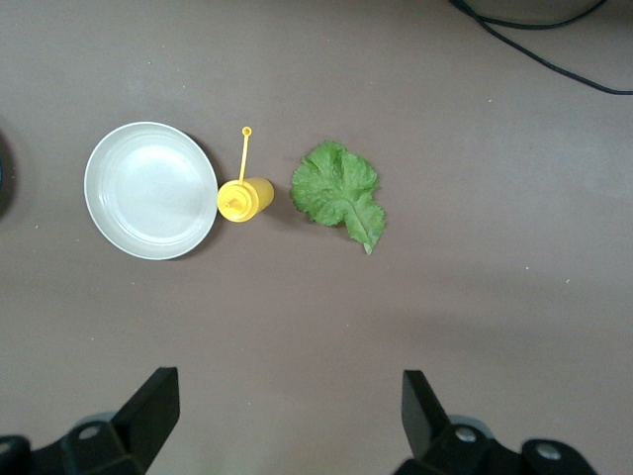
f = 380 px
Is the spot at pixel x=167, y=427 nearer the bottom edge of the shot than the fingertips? Yes.
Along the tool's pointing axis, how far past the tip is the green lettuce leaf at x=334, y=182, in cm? I'd say 39.8cm.
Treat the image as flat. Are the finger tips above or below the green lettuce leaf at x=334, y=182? In the image, the finger tips are below the green lettuce leaf at x=334, y=182.
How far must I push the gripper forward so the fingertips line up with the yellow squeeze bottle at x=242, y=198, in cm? I'd say 26.5cm.
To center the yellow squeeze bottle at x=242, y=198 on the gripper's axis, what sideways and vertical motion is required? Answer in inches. It's 2.7in to the left and 2.9in up.
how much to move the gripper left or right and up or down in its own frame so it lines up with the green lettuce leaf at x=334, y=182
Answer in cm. It's 3.7cm to the right and 9.5cm up.
